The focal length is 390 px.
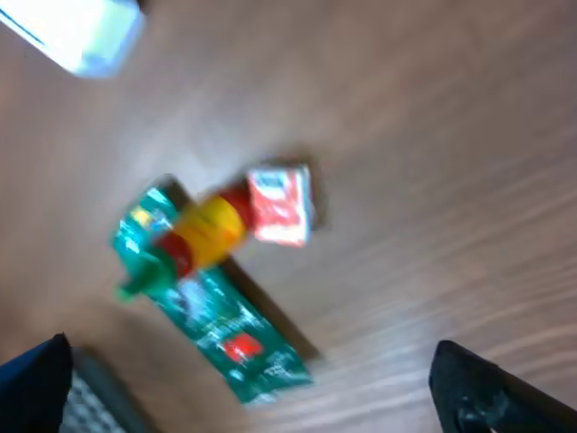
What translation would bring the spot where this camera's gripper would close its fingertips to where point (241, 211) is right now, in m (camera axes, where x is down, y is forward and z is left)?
(-0.040, 0.285, 0.038)

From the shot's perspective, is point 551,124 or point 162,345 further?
point 162,345

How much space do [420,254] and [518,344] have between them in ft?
0.39

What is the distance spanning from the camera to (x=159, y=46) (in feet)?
1.28

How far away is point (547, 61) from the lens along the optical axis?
11.49 inches

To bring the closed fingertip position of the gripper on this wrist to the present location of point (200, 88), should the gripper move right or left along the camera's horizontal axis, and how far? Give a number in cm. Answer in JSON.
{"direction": "left", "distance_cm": 8.1}

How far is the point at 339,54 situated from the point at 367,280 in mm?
216

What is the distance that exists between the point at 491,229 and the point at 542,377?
0.15 m

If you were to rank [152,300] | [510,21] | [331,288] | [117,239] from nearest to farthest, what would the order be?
1. [510,21]
2. [331,288]
3. [117,239]
4. [152,300]

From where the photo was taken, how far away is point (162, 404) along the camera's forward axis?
0.61m

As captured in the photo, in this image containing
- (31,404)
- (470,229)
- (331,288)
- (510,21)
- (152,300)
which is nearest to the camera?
(31,404)

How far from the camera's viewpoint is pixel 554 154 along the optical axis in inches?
12.22

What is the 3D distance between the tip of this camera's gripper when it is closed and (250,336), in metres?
0.39

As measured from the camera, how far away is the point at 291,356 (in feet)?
1.48

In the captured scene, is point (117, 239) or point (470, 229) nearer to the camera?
point (470, 229)

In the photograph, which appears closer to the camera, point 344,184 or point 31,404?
point 31,404

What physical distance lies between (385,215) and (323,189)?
62mm

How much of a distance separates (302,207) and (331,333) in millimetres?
160

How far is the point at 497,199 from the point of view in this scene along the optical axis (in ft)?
1.10

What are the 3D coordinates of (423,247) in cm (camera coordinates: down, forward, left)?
(2.8, 37.1, -12.3)

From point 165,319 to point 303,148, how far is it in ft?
1.05

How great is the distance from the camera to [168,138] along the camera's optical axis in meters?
0.42

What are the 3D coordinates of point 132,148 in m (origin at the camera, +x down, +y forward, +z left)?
(-0.081, 0.448, 0.185)

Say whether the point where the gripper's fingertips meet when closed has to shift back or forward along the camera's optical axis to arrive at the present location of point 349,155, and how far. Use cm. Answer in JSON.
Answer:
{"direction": "forward", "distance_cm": 26.9}

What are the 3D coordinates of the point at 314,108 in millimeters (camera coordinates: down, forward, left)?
(-98, 359, -23)

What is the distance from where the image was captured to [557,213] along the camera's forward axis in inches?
12.74

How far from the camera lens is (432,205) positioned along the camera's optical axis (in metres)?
0.35
